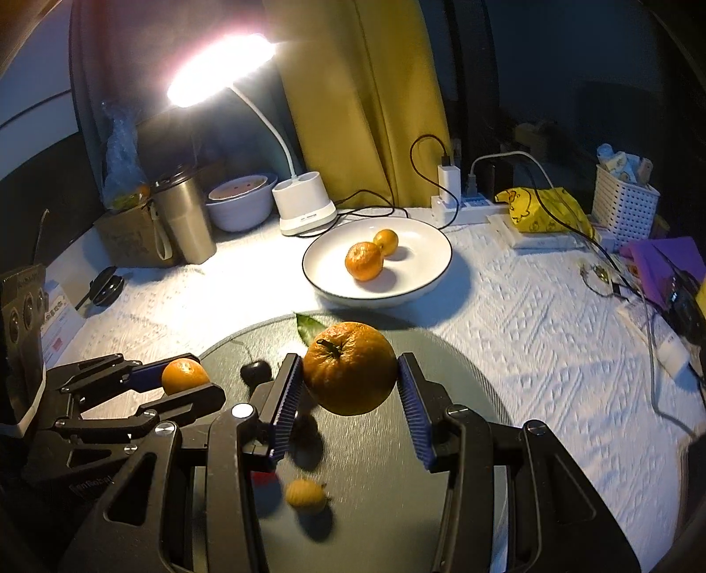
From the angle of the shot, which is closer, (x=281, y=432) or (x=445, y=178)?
(x=281, y=432)

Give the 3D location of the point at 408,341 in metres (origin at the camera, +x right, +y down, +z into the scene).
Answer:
(0.053, 0.048, 0.238)

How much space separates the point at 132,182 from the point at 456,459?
1.953 ft

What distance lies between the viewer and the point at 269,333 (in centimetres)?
27.4

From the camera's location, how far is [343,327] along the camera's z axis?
0.118 meters

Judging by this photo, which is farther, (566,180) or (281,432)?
(566,180)

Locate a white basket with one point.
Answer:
(625, 207)

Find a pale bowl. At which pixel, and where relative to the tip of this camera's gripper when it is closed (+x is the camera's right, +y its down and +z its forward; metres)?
(241, 205), offset (-0.187, -0.179, 0.299)

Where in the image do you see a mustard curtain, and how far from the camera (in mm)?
[366, 102], 353 mm

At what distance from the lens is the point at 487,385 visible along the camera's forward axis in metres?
0.185

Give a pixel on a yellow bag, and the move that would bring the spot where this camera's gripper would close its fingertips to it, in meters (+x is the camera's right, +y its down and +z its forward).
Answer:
[539,213], offset (0.249, -0.135, 0.155)

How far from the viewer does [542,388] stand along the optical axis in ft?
0.558

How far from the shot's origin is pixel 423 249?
33.3 centimetres

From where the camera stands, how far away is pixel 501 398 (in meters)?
0.177

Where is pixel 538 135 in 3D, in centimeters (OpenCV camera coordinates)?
(35.9, -29.1, 36.3)

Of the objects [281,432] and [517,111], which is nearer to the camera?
[281,432]

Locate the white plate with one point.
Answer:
[424,273]

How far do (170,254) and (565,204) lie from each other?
2.059ft

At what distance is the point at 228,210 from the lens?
0.425 m

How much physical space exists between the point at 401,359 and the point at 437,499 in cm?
11.1

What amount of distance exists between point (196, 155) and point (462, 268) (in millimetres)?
549

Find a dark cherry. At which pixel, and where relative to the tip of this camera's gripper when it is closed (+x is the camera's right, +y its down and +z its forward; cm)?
(256,371), offset (-7.8, 3.3, 8.0)

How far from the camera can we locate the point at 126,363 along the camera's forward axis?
0.137 metres
